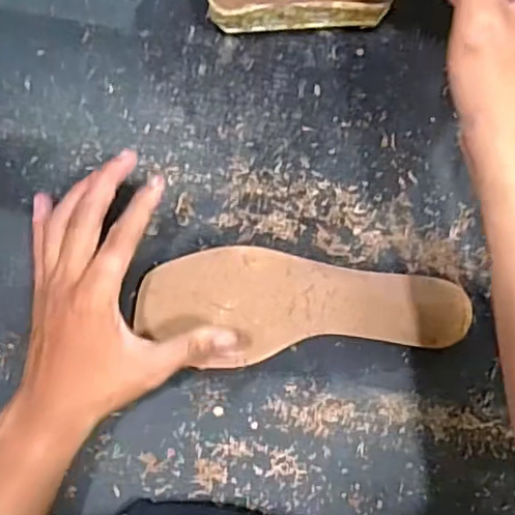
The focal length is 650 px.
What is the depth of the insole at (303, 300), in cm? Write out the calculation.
Edge pixels: (133, 326), (467, 293)
Physical span ~ 24.6 cm
Span in pixels = sqrt((467 - 133)**2 + (326 - 293)**2) = 336 px
Distance from the camera = focal length * physical span / span in pixels = 650 * 24.6 / 336 = 47.6 cm
